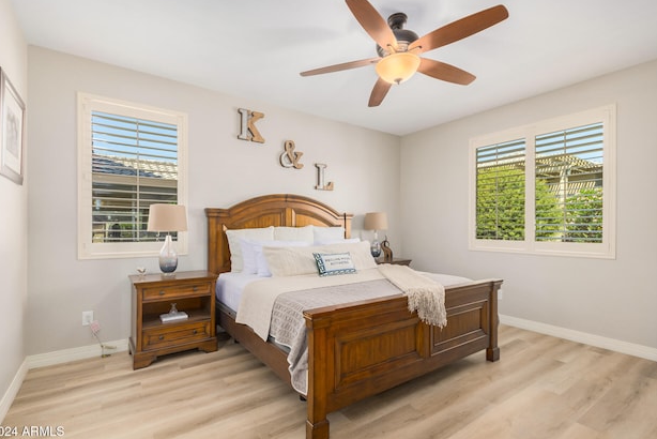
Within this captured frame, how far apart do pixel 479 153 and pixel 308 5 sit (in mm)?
3055

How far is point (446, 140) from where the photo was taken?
4.76m

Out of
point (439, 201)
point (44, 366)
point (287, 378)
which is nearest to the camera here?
point (287, 378)

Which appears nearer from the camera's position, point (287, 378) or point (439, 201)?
point (287, 378)

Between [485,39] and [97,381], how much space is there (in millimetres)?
4047

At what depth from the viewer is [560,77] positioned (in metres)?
3.32

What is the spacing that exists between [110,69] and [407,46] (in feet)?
9.04

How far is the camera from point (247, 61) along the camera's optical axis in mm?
3059

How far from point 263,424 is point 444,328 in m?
1.46

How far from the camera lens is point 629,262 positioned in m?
3.11

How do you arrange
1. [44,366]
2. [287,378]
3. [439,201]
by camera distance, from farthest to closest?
[439,201] > [44,366] > [287,378]

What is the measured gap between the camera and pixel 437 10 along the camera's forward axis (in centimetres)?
230

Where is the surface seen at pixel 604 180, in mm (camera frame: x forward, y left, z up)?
(3277, -2745, 388)

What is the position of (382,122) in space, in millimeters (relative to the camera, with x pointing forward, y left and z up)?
(4765, -779, 1391)

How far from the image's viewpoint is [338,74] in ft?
10.7

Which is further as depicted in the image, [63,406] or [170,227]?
[170,227]

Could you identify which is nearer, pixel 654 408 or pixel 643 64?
pixel 654 408

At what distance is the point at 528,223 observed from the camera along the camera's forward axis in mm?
3857

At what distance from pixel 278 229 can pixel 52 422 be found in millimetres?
2401

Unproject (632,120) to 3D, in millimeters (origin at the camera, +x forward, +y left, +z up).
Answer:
(3122, -2885, 937)

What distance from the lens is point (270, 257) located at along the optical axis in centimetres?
311

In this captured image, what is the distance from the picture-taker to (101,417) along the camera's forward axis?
208 cm

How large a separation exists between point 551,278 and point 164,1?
4.40m
